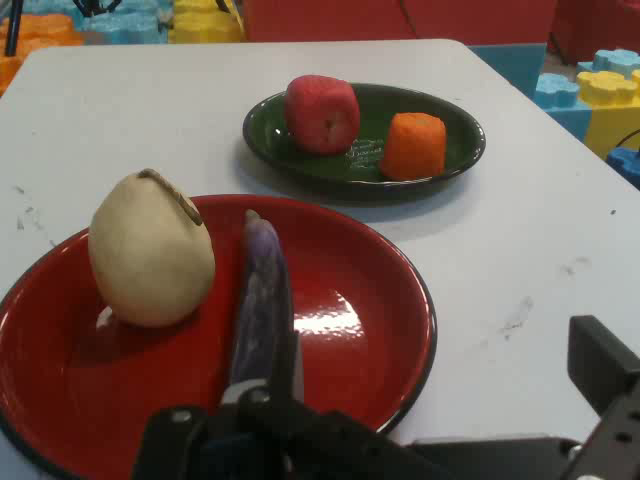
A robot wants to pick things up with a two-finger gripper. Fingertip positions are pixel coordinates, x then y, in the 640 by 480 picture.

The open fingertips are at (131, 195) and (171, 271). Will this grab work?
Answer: Yes

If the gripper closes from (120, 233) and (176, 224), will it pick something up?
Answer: No

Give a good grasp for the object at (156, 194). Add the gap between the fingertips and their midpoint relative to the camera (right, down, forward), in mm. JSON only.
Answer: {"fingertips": [[76, 244], [220, 221]], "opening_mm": 79, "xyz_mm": [-96, -4, 345]}

